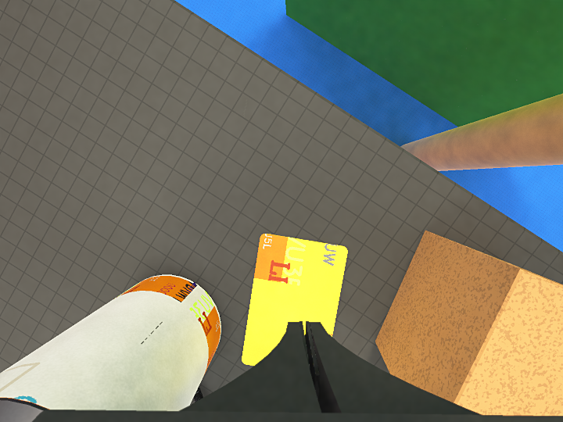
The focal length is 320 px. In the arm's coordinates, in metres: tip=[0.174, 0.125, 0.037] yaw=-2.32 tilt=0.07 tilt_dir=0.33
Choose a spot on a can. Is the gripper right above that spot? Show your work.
Can: at (121, 355)
Spot straight below the gripper: (301, 265)
Gap right in the image ≈ -0.065 m
Gap up in the image ≈ -0.013 m
Image right, in the arm's axes = (cos(yaw), sin(yaw)) = (cos(-2.32), sin(-2.32)) = (-0.681, -0.732)
Image up, in the arm's axes = (-sin(yaw), cos(yaw)) = (0.732, -0.681)
Move = gap right × image right + gap up × image up = -0.065 × (-0.681, -0.732) + (-0.013) × (0.732, -0.681) = (0.035, 0.056) m
Target = tip + move = (0.174, 0.125) + (0.035, 0.056) = (0.209, 0.181) m
Distance to move = √(0.035² + 0.056²) = 0.066 m
Lined up (within 0.02 m)? 0.066 ≥ 0.02, so no
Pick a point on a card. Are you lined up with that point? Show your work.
Card: at (292, 290)
Spot straight below the gripper: (301, 265)
Gap right in the image ≈ -0.006 m
Gap up in the image ≈ -0.016 m
Image right, in the arm's axes = (cos(yaw), sin(yaw)) = (cos(-2.32), sin(-2.32)) = (-0.681, -0.732)
Image up, in the arm's axes = (-sin(yaw), cos(yaw)) = (0.732, -0.681)
Move = gap right × image right + gap up × image up = -0.006 × (-0.681, -0.732) + (-0.016) × (0.732, -0.681) = (-0.008, 0.015) m
Target = tip + move = (0.174, 0.125) + (-0.008, 0.015) = (0.166, 0.140) m
Distance to move = √((-0.008)² + 0.015²) = 0.017 m
Lined up (within 0.02 m)? 0.017 < 0.02, so yes
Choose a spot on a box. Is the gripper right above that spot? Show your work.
Box: at (476, 331)
Spot straight below the gripper: (301, 265)
Gap right in the image ≈ 0.064 m
Gap up in the image ≈ -0.001 m
Image right, in the arm's axes = (cos(yaw), sin(yaw)) = (cos(-2.32), sin(-2.32)) = (-0.681, -0.732)
Image up, in the arm's axes = (-sin(yaw), cos(yaw)) = (0.732, -0.681)
Move = gap right × image right + gap up × image up = 0.064 × (-0.681, -0.732) + (-0.001) × (0.732, -0.681) = (-0.044, -0.046) m
Target = tip + move = (0.174, 0.125) + (-0.044, -0.046) = (0.130, 0.079) m
Distance to move = √((-0.044)² + (-0.046)²) = 0.064 m
Lined up (within 0.02 m)? 0.064 ≥ 0.02, so no
